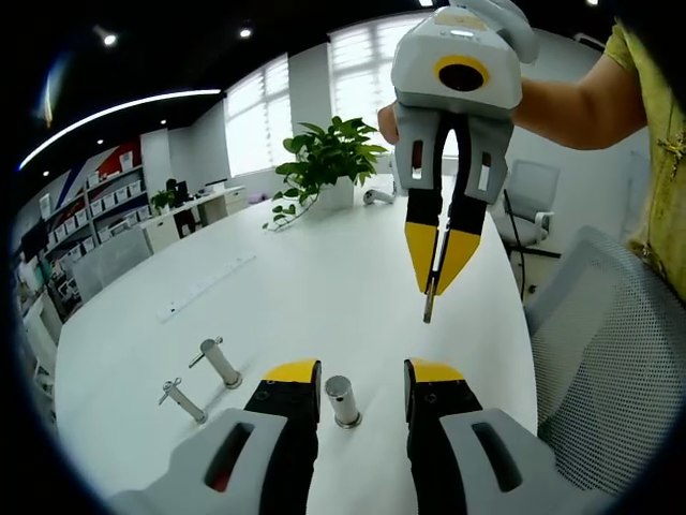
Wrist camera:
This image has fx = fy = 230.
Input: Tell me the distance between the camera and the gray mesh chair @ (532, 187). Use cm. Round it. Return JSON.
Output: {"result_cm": 124}
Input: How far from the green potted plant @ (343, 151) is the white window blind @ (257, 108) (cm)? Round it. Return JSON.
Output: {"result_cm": 316}
